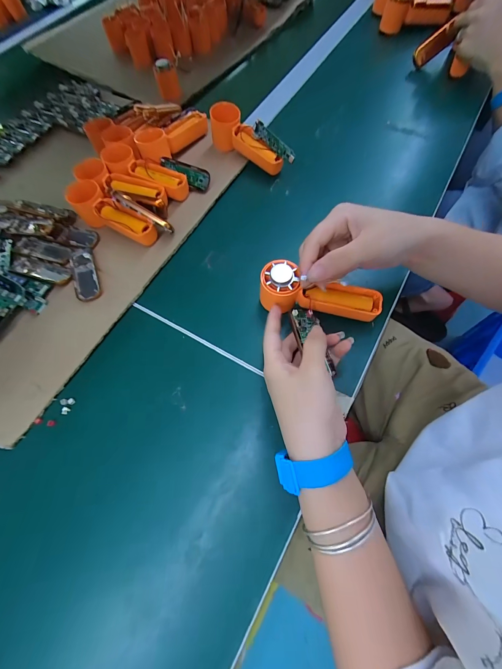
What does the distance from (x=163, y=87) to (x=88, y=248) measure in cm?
36.5

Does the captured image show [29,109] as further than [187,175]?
Yes

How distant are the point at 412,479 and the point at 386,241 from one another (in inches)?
8.20

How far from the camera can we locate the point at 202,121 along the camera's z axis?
43.4cm

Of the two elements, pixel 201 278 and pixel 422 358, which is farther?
pixel 422 358

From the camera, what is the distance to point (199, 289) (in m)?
0.34

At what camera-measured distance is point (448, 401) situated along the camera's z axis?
1.258 ft

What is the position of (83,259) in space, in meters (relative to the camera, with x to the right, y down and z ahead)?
(-0.221, -0.098, 0.362)

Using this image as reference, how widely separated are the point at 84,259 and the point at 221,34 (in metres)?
0.61

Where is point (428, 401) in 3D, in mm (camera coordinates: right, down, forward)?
(251, 95, 390)

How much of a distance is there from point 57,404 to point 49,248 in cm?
21.7

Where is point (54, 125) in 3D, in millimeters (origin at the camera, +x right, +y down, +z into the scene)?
(-348, -369, 486)

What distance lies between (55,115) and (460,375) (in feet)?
2.67

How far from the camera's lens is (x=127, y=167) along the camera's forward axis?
383 mm

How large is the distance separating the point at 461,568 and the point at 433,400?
0.27 meters

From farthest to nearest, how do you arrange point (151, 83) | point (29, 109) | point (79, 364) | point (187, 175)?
point (151, 83) → point (29, 109) → point (187, 175) → point (79, 364)

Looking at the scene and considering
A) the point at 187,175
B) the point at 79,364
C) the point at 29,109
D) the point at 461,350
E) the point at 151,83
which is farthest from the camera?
the point at 461,350

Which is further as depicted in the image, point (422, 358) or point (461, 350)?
point (461, 350)

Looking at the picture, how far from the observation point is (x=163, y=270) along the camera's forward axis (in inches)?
13.88

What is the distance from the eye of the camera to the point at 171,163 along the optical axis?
1.296 ft

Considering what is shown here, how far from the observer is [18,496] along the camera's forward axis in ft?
0.92

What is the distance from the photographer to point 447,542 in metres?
0.17

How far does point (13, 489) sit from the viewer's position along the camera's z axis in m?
0.28
